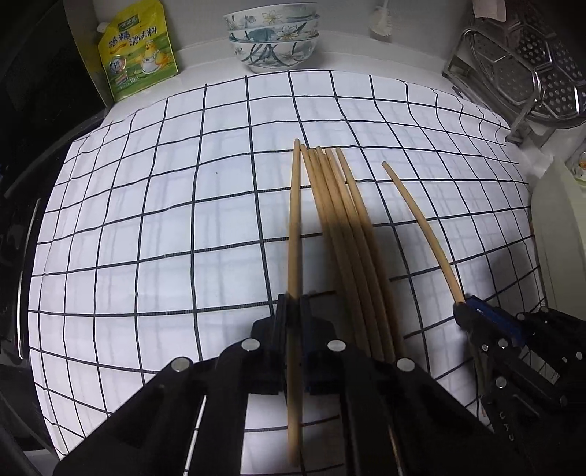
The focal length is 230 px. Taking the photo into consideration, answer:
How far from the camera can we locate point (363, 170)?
0.548 feet

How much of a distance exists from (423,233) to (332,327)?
109 mm

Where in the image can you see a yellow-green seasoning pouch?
(135, 47)

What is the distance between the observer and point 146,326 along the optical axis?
0.12m

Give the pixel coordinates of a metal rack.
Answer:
[527, 73]

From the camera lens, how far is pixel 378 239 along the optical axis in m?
0.14

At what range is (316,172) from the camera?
0.16m

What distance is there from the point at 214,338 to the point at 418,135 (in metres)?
0.26

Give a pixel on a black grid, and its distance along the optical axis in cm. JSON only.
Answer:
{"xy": [146, 226], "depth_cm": 14.3}

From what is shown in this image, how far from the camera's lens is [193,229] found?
0.14 meters

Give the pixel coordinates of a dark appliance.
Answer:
(33, 146)

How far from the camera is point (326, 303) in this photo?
12.7 centimetres

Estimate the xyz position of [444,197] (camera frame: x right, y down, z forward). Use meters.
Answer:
(0.136, -0.043, 0.163)

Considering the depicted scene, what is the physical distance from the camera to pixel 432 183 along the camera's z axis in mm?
168

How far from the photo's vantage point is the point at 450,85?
283 mm

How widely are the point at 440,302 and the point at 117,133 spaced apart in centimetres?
35.8

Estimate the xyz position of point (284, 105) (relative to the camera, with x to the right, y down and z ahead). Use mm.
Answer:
(-8, -139, 191)

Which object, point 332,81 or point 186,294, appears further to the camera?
point 332,81

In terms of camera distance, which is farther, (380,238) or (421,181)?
(421,181)

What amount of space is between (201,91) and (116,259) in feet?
0.63
